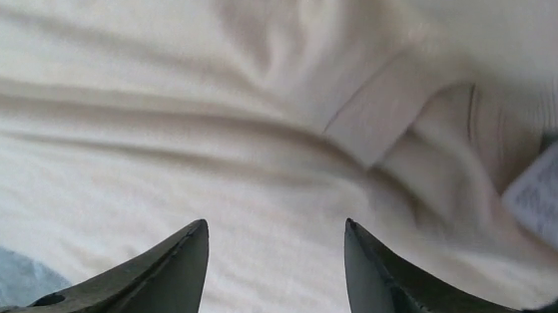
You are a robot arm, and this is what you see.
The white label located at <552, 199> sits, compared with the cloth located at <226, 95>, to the right in the photo.
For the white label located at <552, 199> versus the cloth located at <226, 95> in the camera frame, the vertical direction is down.
